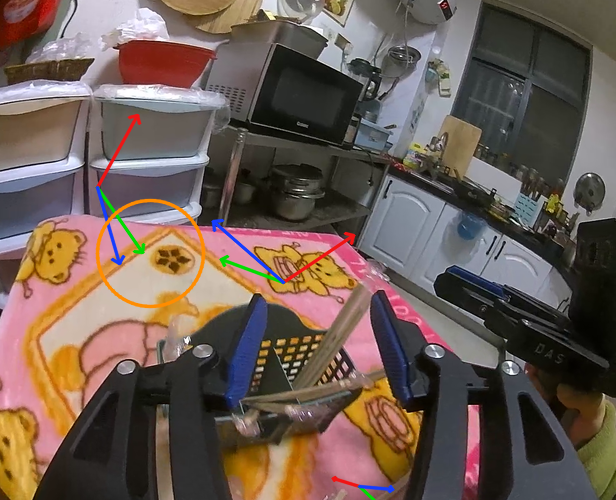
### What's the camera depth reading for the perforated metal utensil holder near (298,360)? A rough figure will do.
28 cm

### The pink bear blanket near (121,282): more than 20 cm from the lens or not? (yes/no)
yes

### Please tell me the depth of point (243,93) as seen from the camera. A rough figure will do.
69 cm

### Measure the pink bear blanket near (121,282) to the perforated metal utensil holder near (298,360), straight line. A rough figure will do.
32 cm

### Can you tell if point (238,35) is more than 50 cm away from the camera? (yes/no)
yes

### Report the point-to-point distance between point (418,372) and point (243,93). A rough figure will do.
83 cm

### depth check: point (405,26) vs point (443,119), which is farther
point (443,119)

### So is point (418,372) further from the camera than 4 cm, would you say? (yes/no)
yes

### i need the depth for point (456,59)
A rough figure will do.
153 cm

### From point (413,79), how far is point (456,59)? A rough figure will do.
53 cm

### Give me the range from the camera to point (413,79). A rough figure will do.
156 cm

